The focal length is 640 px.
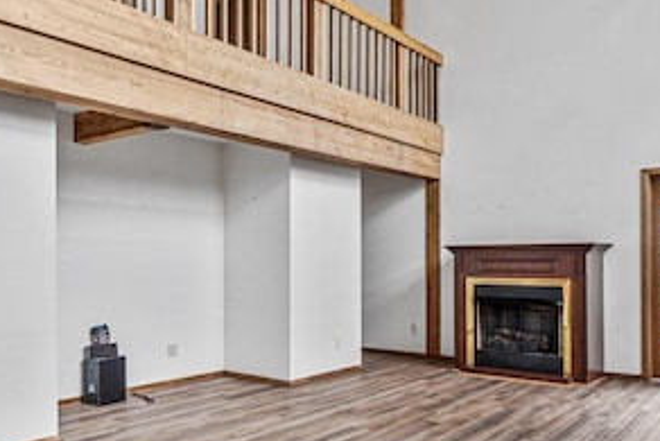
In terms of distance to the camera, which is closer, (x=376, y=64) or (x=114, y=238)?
(x=114, y=238)

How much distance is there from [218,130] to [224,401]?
232cm

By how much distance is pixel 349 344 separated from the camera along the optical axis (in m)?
6.73

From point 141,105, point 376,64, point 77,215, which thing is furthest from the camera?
point 376,64

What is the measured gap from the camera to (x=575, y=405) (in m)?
5.36

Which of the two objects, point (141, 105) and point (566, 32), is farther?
point (566, 32)

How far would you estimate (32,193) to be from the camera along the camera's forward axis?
3.87 meters

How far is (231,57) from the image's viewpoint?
4.30 meters

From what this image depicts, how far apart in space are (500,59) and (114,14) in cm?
499

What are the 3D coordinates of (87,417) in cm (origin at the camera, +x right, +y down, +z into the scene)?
(-185, 150, 457)

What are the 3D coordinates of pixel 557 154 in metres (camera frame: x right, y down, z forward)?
(2.33, -0.66, 7.07)

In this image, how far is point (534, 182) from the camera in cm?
715

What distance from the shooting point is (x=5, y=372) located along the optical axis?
366 cm

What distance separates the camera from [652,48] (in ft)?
21.9

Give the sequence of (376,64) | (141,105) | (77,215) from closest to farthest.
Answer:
(141,105) < (77,215) < (376,64)

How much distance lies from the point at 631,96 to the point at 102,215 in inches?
205

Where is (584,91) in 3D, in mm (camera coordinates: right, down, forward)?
(2553, -1292, 6972)

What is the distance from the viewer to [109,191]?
5.44 m

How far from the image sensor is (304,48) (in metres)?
5.14

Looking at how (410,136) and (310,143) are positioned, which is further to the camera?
(410,136)

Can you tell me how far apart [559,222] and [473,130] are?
1.40 m

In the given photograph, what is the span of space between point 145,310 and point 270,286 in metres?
1.20

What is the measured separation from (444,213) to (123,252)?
12.5 ft
